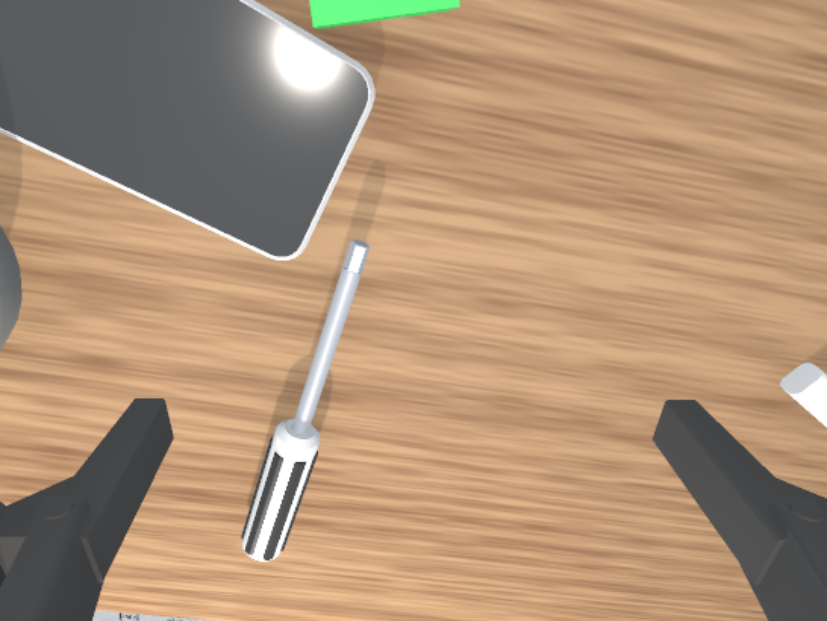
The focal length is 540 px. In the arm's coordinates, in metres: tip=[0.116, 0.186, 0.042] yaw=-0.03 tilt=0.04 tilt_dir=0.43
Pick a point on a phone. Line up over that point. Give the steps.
Phone: pixel (152, 99)
Going straight down, the gripper lands at: (386, 266)
Offset right in the picture ~ -0.075 m
Offset up in the picture ~ 0.058 m
Picture right, in the arm's axes = (cos(yaw), sin(yaw)) = (cos(-0.03), sin(-0.03)) = (1.000, -0.030)
Picture up, in the arm's axes = (-sin(yaw), cos(yaw)) = (0.030, 1.000)
Move = offset right * picture right + offset up * picture up = -0.075 * (1.000, -0.030) + 0.058 * (0.030, 1.000) = (-0.073, 0.060) m
New position = tip + move = (0.116, 0.186) + (-0.073, 0.060) = (0.043, 0.246) m
Distance to move = sqrt((-0.073)**2 + 0.060**2) = 0.094 m
Lined up to begin with (within 0.02 m)? 0.094 >= 0.02, so no
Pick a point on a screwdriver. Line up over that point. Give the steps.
Screwdriver: pixel (299, 433)
Going straight down, the gripper lands at: (386, 266)
Offset right in the picture ~ -0.036 m
Offset up in the picture ~ -0.067 m
Picture right, in the arm's axes = (cos(yaw), sin(yaw)) = (cos(-0.03), sin(-0.03)) = (1.000, -0.030)
Picture up, in the arm's axes = (-sin(yaw), cos(yaw)) = (0.030, 1.000)
Move = offset right * picture right + offset up * picture up = -0.036 * (1.000, -0.030) + (-0.067) * (0.030, 1.000) = (-0.038, -0.066) m
New position = tip + move = (0.116, 0.186) + (-0.038, -0.066) = (0.078, 0.120) m
Distance to move = sqrt((-0.038)**2 + (-0.066)**2) = 0.076 m
Lined up to begin with (within 0.02 m)? 0.076 >= 0.02, so no
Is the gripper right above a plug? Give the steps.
Plug: pixel (821, 399)
Going straight down, the gripper lands at: (386, 266)
Offset right in the picture ~ 0.184 m
Offset up in the picture ~ -0.056 m
Picture right, in the arm's axes = (cos(yaw), sin(yaw)) = (cos(-0.03), sin(-0.03)) = (1.000, -0.030)
Picture up, in the arm's axes = (-sin(yaw), cos(yaw)) = (0.030, 1.000)
Move = offset right * picture right + offset up * picture up = 0.184 * (1.000, -0.030) + (-0.056) * (0.030, 1.000) = (0.182, -0.062) m
New position = tip + move = (0.116, 0.186) + (0.182, -0.062) = (0.298, 0.124) m
Distance to move = sqrt(0.182**2 + (-0.062)**2) = 0.192 m
Lined up (within 0.02 m)? 0.192 >= 0.02, so no
